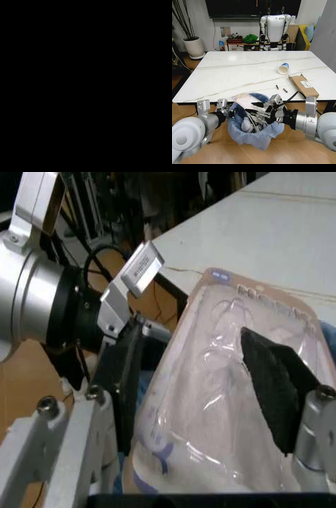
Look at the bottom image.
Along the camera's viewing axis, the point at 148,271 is 22.9 cm out.
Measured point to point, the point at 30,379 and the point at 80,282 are 169.8 cm apart.
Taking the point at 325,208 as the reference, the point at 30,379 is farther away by 109.0 cm.
